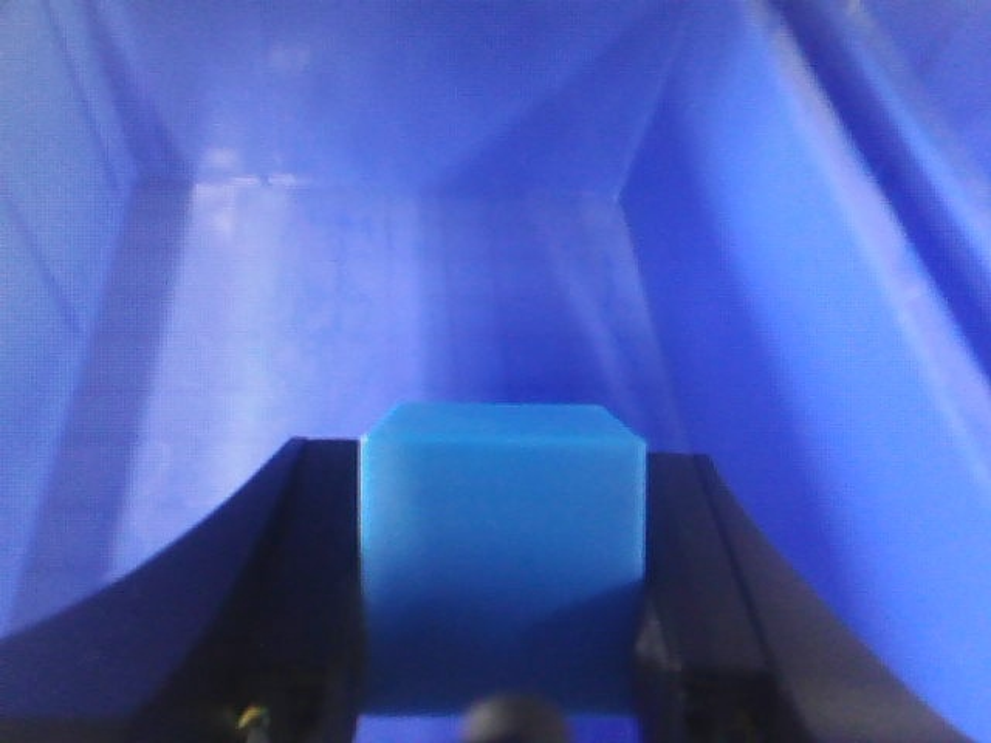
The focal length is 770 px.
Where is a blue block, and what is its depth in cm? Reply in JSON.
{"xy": [504, 510], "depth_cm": 8.8}
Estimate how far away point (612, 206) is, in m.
0.52
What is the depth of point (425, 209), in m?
0.49
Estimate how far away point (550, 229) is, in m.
0.50
